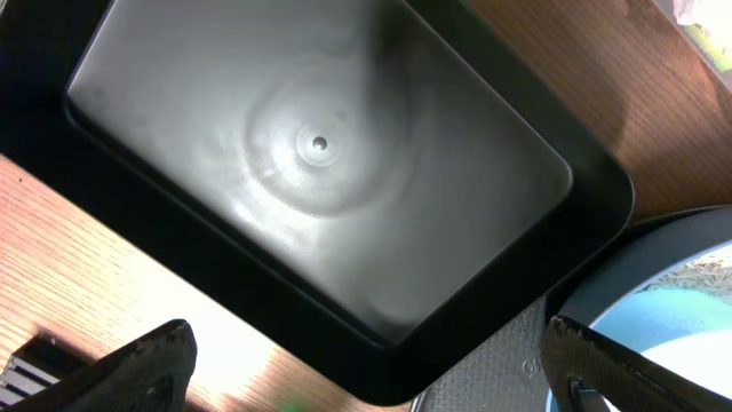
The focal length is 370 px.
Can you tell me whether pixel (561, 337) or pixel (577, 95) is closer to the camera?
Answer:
pixel (561, 337)
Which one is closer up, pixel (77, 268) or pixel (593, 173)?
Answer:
pixel (593, 173)
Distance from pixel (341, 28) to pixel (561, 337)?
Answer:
~0.172 m
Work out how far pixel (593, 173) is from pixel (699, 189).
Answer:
~0.075 m
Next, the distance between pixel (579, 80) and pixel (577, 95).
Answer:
~0.007 m
